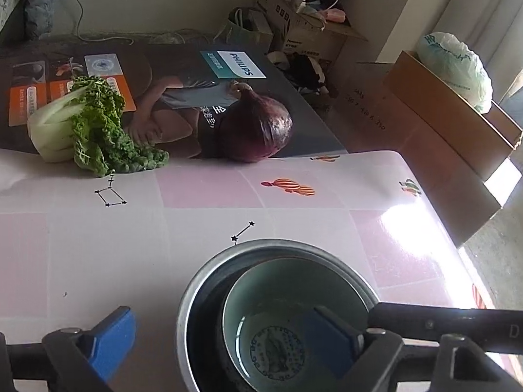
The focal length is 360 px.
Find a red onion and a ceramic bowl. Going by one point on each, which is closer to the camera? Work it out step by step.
Red onion: pixel (257, 130), depth ~ 43.2 cm
Ceramic bowl: pixel (267, 300), depth ~ 26.7 cm
Comparison: 26.7 < 43.2
Answer: ceramic bowl
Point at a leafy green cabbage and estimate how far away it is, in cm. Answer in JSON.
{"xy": [87, 130], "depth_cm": 36.5}
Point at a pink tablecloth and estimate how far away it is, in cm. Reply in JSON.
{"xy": [24, 247], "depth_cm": 27.7}
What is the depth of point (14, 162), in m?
0.365
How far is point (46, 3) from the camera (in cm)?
109.8
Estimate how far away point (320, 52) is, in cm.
138.3
